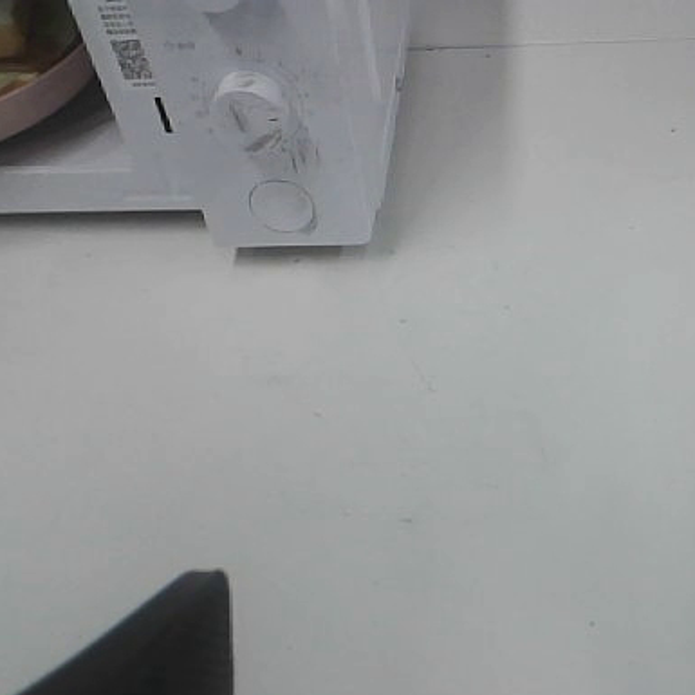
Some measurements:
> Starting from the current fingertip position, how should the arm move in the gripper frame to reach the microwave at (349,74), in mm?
Should be 60 mm left, 62 mm up and 383 mm forward.
